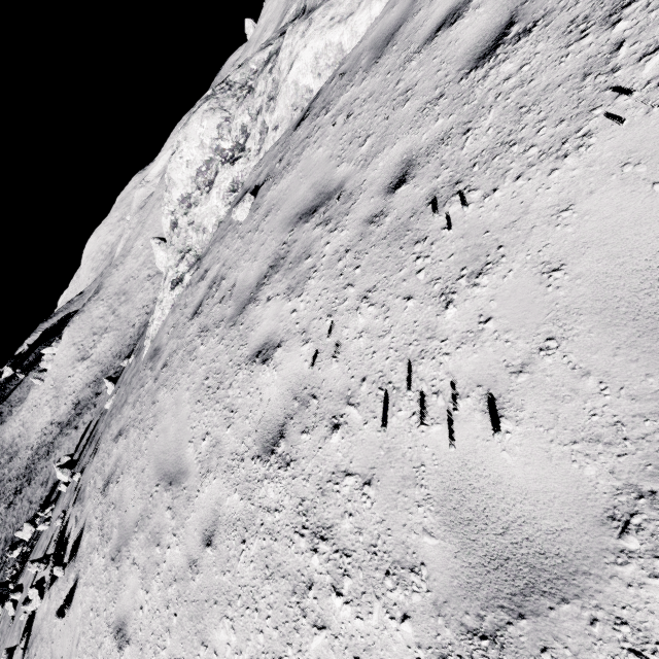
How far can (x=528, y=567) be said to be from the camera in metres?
1.60

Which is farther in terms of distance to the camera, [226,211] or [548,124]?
[226,211]

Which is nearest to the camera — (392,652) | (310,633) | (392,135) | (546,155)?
(392,652)

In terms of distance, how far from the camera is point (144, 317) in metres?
44.8

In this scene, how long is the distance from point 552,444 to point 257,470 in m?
2.60

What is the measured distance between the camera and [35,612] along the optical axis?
7941mm

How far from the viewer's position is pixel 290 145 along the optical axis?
237 inches

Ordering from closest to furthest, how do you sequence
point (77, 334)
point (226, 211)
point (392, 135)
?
point (392, 135) → point (226, 211) → point (77, 334)

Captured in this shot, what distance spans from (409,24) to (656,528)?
549cm

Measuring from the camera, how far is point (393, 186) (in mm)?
3207

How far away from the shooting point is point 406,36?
412cm

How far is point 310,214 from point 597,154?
300 centimetres

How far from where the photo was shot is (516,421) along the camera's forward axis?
1.81m

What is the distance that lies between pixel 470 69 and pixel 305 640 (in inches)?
192

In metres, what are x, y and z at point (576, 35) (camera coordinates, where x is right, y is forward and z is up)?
(1.74, 2.32, 2.07)

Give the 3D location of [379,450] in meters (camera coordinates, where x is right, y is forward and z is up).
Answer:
(0.36, 2.37, -0.87)

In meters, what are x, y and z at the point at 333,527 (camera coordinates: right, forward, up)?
(0.03, 2.46, -1.48)

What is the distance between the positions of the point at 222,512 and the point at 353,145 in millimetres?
4510

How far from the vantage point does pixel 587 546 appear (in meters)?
1.47

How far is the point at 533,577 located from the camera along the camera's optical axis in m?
1.57

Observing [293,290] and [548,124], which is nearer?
[548,124]

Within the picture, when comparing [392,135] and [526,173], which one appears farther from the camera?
[392,135]

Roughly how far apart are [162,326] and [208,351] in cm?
454
